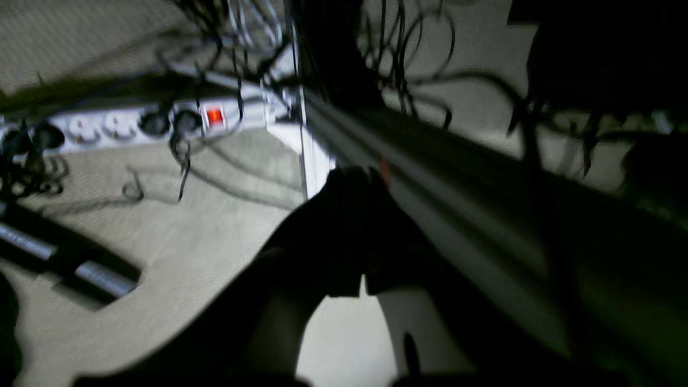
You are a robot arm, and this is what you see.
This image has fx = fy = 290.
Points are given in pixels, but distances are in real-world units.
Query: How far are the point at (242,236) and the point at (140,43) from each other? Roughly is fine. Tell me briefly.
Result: Somewhere around 403 mm.
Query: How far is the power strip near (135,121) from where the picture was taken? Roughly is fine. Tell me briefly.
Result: About 445 mm.
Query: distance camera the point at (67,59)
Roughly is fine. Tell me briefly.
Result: Looks like 441 mm.
